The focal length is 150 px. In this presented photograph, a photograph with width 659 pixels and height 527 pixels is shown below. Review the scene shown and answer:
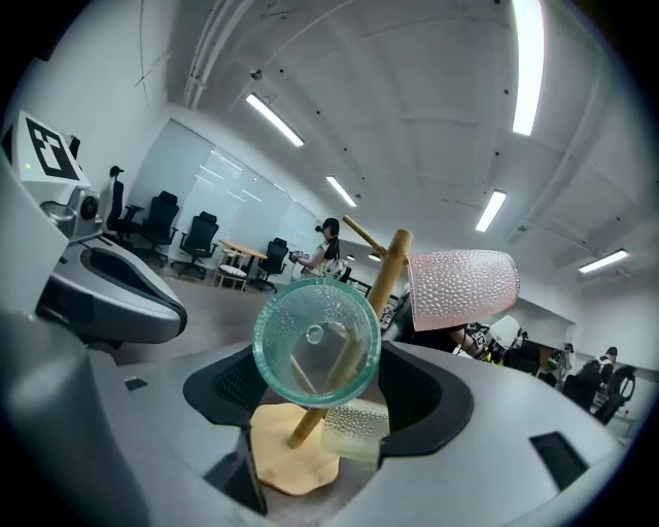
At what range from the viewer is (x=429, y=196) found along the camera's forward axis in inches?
131.43

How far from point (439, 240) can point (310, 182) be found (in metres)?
3.910

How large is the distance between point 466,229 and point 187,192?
6.290 m

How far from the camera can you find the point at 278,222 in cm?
381.8

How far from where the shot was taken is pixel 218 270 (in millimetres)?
1973

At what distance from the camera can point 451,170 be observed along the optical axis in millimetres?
2274

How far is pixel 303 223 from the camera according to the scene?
4419 millimetres

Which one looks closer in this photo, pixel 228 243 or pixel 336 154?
pixel 228 243

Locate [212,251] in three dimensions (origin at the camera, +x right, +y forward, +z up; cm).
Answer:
(-203.4, 242.6, 22.7)

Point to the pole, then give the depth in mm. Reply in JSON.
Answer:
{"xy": [386, 273], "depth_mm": 151}

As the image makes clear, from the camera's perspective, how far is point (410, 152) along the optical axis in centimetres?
245.7

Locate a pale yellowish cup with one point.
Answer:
(355, 431)

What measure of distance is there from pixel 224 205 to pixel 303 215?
2.132 metres

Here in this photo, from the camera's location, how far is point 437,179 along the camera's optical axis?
8.875 ft

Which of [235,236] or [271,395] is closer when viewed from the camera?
[271,395]

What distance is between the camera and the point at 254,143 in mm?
2715

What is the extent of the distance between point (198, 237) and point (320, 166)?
11.550ft

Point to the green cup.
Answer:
(317, 343)

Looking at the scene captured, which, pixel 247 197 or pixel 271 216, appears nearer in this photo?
pixel 247 197

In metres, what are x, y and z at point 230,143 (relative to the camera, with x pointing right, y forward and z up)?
(-1.931, 2.366, 2.422)
